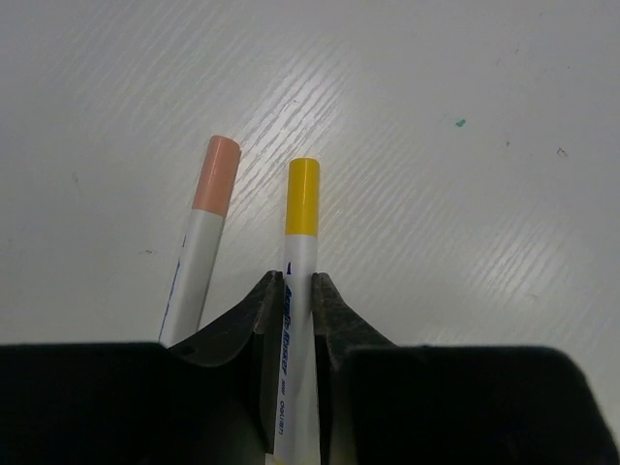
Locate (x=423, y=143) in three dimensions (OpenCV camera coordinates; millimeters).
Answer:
(46, -39, 155)

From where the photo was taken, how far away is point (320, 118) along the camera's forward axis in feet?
0.507

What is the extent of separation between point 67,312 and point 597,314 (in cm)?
21.2

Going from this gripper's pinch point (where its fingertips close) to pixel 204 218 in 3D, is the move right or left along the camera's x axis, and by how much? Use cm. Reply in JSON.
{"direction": "left", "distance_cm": 3.6}

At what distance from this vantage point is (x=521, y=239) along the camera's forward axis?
6.05 inches

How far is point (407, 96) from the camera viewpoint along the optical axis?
15.6cm

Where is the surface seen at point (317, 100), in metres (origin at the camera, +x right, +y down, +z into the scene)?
(0.002, -0.056, 0.155)

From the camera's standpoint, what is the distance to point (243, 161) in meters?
0.152

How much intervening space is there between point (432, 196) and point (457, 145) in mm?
24

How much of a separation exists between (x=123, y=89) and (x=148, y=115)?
15 millimetres

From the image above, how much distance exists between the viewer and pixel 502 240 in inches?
6.04

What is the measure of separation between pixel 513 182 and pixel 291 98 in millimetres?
98

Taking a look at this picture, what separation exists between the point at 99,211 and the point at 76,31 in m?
0.076

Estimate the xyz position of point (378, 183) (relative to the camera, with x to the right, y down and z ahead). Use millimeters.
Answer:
(27, -22, 153)

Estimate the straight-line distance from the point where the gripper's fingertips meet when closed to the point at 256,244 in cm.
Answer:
2.1

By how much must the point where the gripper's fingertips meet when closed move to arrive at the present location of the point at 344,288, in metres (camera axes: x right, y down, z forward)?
(0.018, 0.004, 0.000)

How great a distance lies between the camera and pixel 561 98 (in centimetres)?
15.8

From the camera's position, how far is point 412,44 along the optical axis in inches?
6.22

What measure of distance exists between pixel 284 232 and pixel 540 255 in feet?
0.343

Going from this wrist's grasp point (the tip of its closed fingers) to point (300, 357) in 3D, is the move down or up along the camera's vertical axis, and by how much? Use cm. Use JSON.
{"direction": "down", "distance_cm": 2.8}

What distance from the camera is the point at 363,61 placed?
15.7cm

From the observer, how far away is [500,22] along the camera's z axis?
160 mm
